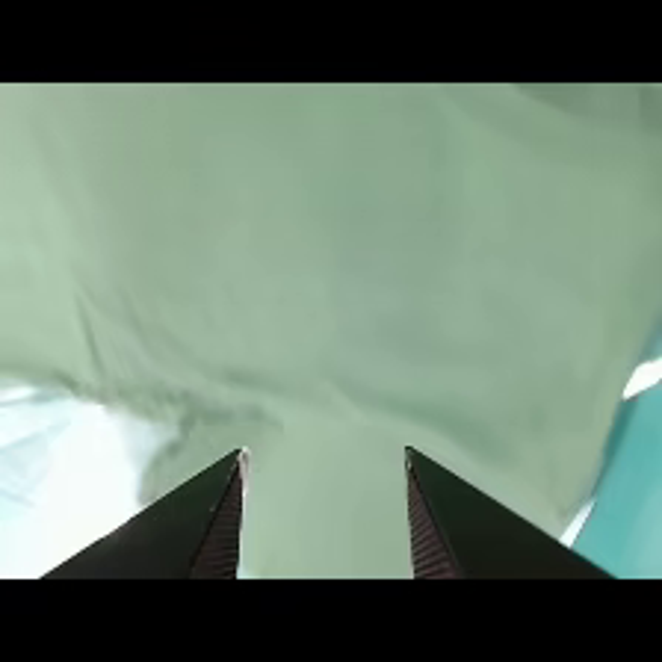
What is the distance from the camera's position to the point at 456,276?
0.298 metres

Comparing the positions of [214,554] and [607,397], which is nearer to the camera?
[214,554]

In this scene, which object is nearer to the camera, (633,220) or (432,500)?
(432,500)

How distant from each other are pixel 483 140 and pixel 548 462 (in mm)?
149

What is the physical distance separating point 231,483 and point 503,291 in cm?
18.7

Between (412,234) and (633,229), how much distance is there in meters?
0.087

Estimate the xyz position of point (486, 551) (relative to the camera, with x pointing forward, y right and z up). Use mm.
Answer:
(117, 34, -32)

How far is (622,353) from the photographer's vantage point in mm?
279

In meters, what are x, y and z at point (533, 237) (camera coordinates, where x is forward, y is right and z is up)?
(0.276, 0.100, 0.053)

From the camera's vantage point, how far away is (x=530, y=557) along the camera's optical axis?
11.2 centimetres

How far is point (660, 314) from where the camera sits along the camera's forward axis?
0.875 ft

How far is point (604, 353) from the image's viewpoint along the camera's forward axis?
0.282 m

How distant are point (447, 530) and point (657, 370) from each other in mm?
185

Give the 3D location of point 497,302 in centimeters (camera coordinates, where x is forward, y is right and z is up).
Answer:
(29.5, 9.2, 2.8)

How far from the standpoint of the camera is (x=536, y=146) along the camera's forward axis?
0.261m

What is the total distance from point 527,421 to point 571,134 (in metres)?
0.127

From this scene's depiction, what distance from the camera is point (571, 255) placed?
0.893 ft

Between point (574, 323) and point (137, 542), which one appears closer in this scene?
point (137, 542)

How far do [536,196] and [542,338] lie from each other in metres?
0.061

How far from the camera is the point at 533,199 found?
0.270 m

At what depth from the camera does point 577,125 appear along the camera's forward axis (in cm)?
25.1
